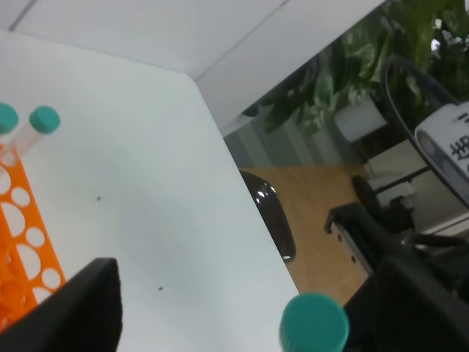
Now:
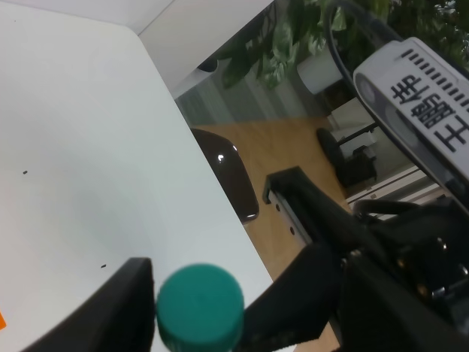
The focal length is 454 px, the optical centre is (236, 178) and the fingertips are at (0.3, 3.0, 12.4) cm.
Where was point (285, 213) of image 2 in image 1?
[347, 243]
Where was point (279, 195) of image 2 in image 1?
[341, 227]
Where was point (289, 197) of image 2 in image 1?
[350, 228]
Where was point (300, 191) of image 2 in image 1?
[360, 223]
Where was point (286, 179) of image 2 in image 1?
[348, 212]
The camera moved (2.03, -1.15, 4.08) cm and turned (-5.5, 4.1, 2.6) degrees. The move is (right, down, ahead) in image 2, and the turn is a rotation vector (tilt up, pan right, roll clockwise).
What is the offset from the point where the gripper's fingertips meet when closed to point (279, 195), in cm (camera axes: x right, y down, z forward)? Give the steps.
Match in image 1: (341, 227)
Lens distortion: small
Corrected for the turn = (341, 227) rotated by (5.5, -4.1, -2.6) degrees = (308, 179)
Parallax in x = 308 - 279 = 29 px
Pixels from centre = 308 - 236 = 72 px
Depth = (focal length * move right - pixels from centre * move ahead) / parallax = (454 * 2.03 - 72 * 4.08) / 29 = (921.62 - 293.76) / 29 = 627.86 / 29 = 21.7 cm
Right of the camera = (x - centre x) * depth / focal length = (279 - 236) * 21.7 / 454 = 2.1 cm
Down from the camera = (y - centre y) * depth / focal length = (195 - 178) * 21.7 / 454 = 0.8 cm
Offset = (right, down, depth) - fingertips = (2.1, 0.8, 21.7) - (0.3, 3.0, 12.4) = (1.8, -2.2, 9.3) cm
Between the fingers? no
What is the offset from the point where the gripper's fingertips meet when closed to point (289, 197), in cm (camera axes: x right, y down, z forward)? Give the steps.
Match in image 1: (350, 228)
Lens distortion: small
Corrected for the turn = (350, 228) rotated by (5.5, -4.1, -2.6) degrees = (317, 179)
Parallax in x = 317 - 289 = 28 px
Pixels from centre = 317 - 236 = 81 px
Depth = (focal length * move right - pixels from centre * move ahead) / parallax = (454 * 2.03 - 81 * 4.08) / 28 = (921.62 - 330.48) / 28 = 591.14 / 28 = 21.1 cm
Right of the camera = (x - centre x) * depth / focal length = (289 - 236) * 21.1 / 454 = 2.5 cm
Down from the camera = (y - centre y) * depth / focal length = (197 - 178) * 21.1 / 454 = 0.9 cm
Offset = (right, down, depth) - fingertips = (2.5, 0.9, 21.1) - (0.3, 3.0, 12.4) = (2.2, -2.1, 8.7) cm
Between the fingers? no
